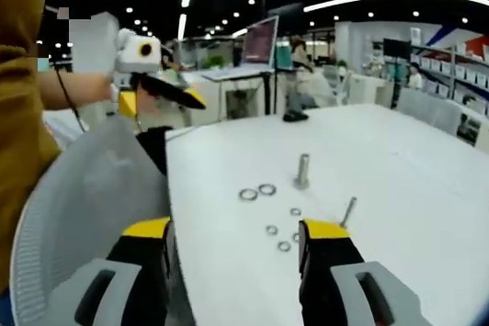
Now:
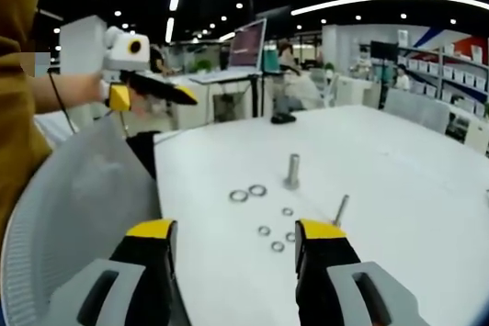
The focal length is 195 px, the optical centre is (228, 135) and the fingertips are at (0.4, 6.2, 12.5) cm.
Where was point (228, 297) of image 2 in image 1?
[234, 295]
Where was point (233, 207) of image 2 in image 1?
[242, 206]
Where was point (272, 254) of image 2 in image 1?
[279, 254]
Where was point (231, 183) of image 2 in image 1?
[241, 181]
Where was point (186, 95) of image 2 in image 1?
[194, 98]
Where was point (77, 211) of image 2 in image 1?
[89, 206]
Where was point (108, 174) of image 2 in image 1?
[119, 171]
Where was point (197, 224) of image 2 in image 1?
[206, 222]
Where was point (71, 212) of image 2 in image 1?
[82, 208]
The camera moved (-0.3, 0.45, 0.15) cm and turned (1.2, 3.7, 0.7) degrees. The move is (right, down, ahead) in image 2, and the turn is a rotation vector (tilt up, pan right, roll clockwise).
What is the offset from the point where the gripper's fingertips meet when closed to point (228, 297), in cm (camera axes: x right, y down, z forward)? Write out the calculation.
Match in image 1: (234, 295)
Lens distortion: too large to triangulate
Depth ≈ 16.2 cm
Right of the camera ≈ 0.0 cm
Down from the camera ≈ 18.1 cm
From the fingertips = (right, down, depth) - fingertips = (0.0, 18.1, 16.2) - (0.4, 6.2, 12.5) = (-0.4, 11.9, 3.7) cm
Would the fingertips close on that exact spot? no
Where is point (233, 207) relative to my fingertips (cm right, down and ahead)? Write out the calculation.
Match in image 1: (242, 206)
Lens distortion: small
Corrected for the turn = (242, 206) rotated by (-1.2, -3.7, -0.7) degrees = (230, 210)
Disparity in x = 230 - 233 = -3 px, too small to triangulate
Depth ≈ 31.1 cm
Right of the camera ≈ 0.8 cm
Down from the camera ≈ 12.1 cm
From the fingertips = (right, down, depth) - fingertips = (0.8, 12.1, 31.1) - (0.4, 6.2, 12.5) = (0.4, 5.9, 18.6) cm
Would the fingertips close on that exact spot? no
